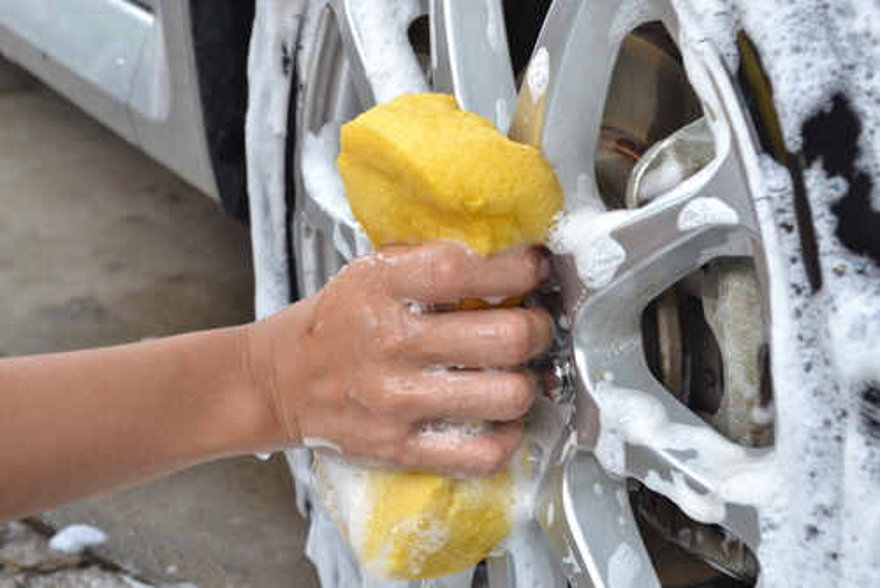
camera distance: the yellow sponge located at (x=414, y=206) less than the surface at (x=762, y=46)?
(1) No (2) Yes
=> (1) No
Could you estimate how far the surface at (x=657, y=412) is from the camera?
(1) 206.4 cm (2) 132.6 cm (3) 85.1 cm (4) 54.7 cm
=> (4) 54.7 cm
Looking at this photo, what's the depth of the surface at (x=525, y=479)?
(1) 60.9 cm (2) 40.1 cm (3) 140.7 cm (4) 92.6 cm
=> (1) 60.9 cm
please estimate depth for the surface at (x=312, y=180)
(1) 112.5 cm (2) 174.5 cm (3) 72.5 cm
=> (3) 72.5 cm
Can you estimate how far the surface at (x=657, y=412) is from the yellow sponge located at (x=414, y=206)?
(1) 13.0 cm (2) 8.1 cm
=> (1) 13.0 cm
